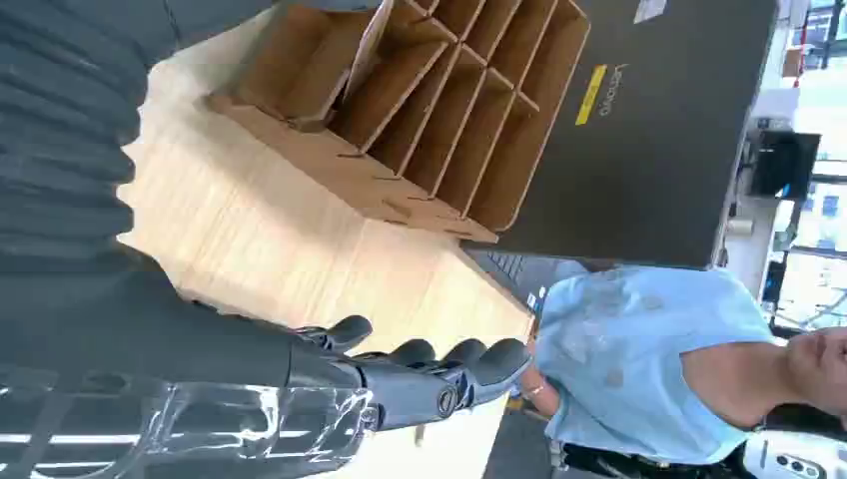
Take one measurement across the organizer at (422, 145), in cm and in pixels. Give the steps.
Physical size ≈ 19.1 cm
Opposite edges: (268, 32), (547, 138)
Size in the image = √((547 - 268)² + (138 - 32)²) = 298 px
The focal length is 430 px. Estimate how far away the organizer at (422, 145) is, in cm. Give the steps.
Depth = focal length · physical size / size in the image = 430 · 19.1 / 298 = 27.6 cm
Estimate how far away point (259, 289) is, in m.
0.296
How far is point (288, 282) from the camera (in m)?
0.313
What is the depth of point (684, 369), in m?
0.728
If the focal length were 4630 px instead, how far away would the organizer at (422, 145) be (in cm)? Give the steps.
Depth = focal length · physical size / size in the image = 4630 · 19.1 / 298 = 296.8 cm
